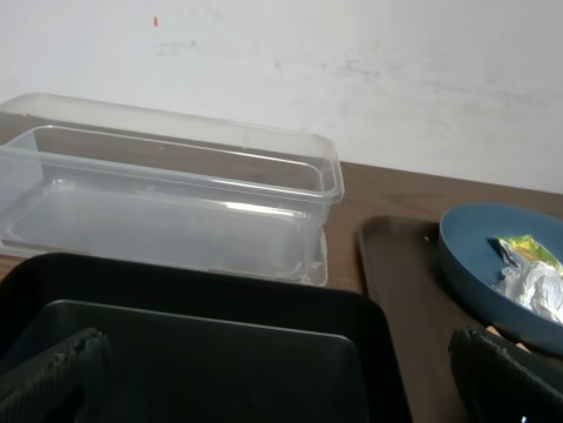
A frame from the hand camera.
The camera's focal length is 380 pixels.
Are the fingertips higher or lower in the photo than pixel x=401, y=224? lower
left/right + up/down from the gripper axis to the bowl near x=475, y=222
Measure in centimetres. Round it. 23 centimetres right, 13 centimetres down
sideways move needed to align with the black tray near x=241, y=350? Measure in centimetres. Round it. 3 centimetres left
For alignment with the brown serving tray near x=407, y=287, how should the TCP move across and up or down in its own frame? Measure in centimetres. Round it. 13 centimetres right, 16 centimetres down
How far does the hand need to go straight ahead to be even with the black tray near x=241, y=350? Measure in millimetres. 140 millimetres
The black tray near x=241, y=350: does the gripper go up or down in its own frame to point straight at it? down
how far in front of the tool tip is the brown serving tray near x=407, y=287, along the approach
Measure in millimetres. 233 millimetres
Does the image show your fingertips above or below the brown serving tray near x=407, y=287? below
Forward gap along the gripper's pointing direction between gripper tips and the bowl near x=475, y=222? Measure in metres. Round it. 0.32 metres
